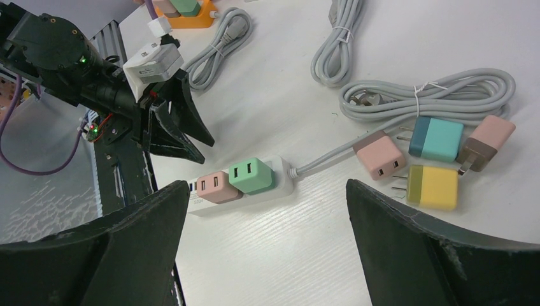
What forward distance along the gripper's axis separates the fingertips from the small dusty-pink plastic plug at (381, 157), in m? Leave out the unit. 0.108
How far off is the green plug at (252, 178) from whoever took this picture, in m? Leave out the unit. 0.311
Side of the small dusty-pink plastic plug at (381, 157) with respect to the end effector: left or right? right
